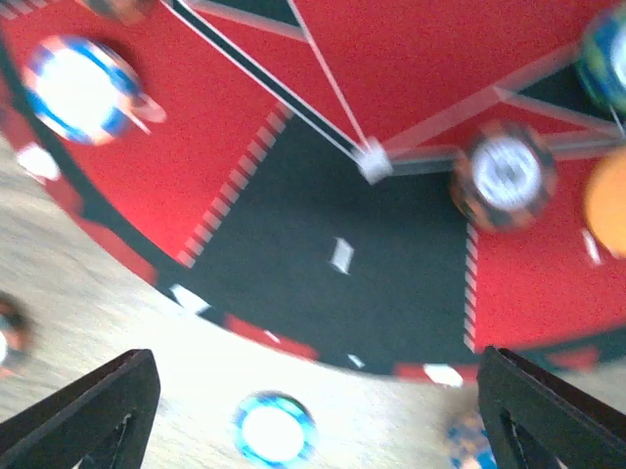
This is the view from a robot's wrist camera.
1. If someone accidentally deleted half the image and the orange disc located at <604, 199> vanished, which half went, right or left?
right
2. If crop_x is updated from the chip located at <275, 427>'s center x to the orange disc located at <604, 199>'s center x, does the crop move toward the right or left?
right
